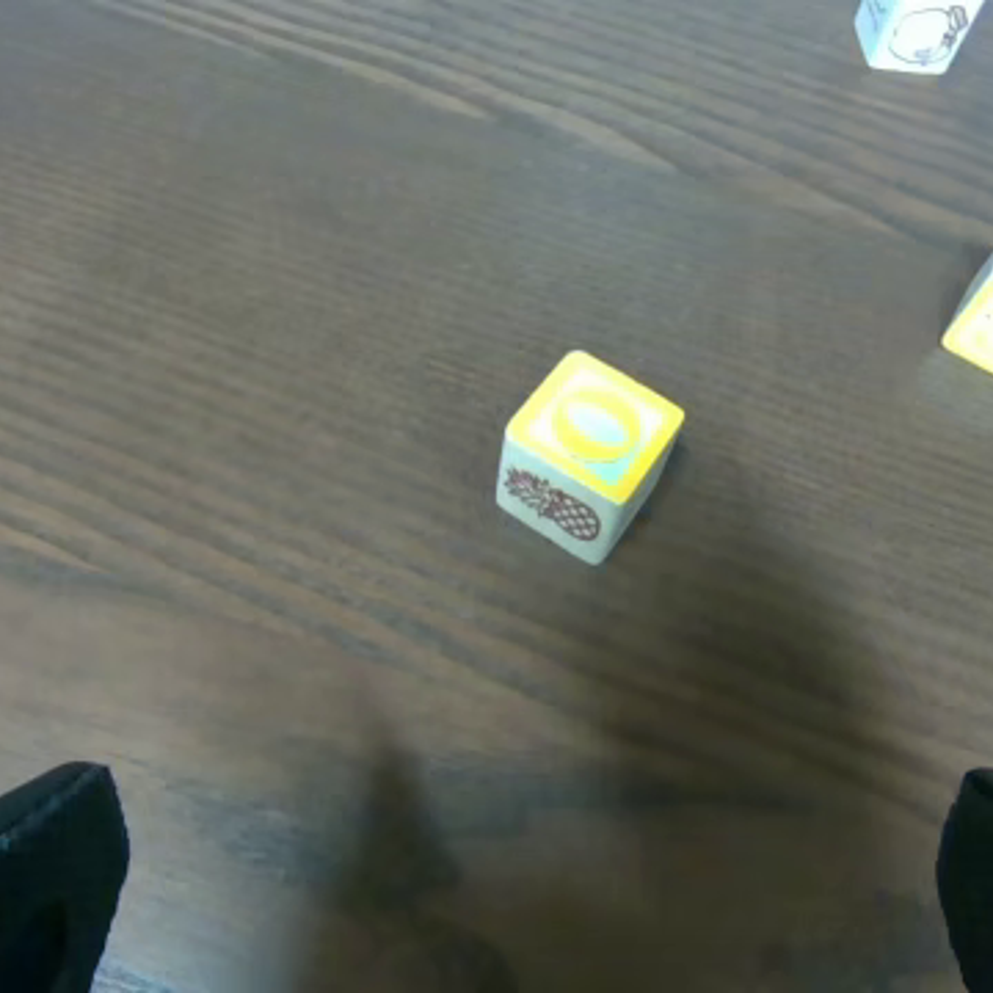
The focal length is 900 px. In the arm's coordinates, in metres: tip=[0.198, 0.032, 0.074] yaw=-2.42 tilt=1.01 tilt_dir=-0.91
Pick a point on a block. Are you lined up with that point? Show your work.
Block: at (594, 426)
Where the gripper would land if lowered straight down: (469, 913)
Error right in the picture ≈ 0.021 m
Error up in the picture ≈ 0.092 m
Picture right, in the arm's axes = (cos(yaw), sin(yaw)) = (cos(-2.42), sin(-2.42)) = (-0.751, -0.661)
Picture up, in the arm's axes = (-sin(yaw), cos(yaw)) = (0.661, -0.751)
Move = error right × picture right + error up × picture up = 0.021 × (-0.751, -0.661) + 0.092 × (0.661, -0.751) = (0.045, -0.083) m
New position = tip + move = (0.198, 0.032) + (0.045, -0.083) = (0.243, -0.051) m
Length of the move = √(0.045² + (-0.083)²) = 0.094 m
Lined up (within 0.02 m)? 0.094 ≥ 0.02, so no
